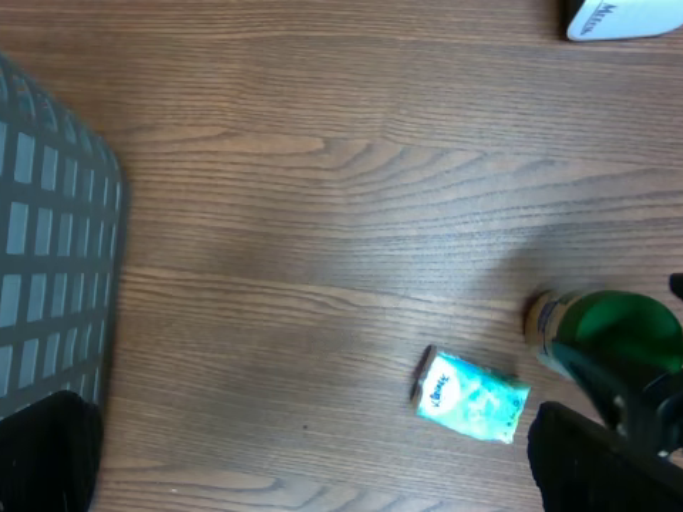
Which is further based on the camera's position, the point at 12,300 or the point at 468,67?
the point at 468,67

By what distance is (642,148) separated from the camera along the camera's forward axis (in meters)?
0.38

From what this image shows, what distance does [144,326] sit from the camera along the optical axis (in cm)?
38.3

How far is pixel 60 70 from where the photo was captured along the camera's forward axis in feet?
1.29

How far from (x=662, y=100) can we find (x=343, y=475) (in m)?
0.40

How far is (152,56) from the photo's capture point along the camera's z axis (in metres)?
0.39

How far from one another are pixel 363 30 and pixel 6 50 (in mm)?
321

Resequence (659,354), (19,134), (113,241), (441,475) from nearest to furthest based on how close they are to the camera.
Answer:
1. (19,134)
2. (659,354)
3. (113,241)
4. (441,475)

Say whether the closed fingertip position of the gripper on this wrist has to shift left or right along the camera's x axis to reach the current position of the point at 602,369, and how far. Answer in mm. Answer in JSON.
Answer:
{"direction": "right", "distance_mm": 141}

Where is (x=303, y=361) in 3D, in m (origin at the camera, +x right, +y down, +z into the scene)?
(-0.032, 0.087, 0.380)

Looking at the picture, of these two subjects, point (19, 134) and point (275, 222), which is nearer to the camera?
point (19, 134)

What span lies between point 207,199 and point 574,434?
350mm

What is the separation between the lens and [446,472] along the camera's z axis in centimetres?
37.5

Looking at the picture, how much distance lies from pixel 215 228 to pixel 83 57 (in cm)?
19.6

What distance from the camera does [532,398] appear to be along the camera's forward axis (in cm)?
37.7

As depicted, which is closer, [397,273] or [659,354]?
[659,354]

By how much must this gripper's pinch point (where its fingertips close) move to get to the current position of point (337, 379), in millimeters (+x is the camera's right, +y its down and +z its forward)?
(4, 67, 284)

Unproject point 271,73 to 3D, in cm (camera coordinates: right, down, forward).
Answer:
(-6.1, -15.6, 39.0)

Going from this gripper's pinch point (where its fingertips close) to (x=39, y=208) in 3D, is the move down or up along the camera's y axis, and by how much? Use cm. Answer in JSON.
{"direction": "up", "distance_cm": 6.0}

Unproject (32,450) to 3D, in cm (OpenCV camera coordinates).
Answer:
(-5.2, 3.3, 7.4)

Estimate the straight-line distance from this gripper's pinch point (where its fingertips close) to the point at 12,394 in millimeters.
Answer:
217

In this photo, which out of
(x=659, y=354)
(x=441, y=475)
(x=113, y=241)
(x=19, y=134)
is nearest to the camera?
(x=19, y=134)

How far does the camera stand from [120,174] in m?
0.35

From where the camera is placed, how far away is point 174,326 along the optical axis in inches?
15.06

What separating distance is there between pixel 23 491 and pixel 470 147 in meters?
0.37

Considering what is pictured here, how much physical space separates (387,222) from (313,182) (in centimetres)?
7.0

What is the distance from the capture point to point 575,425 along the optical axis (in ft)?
0.27
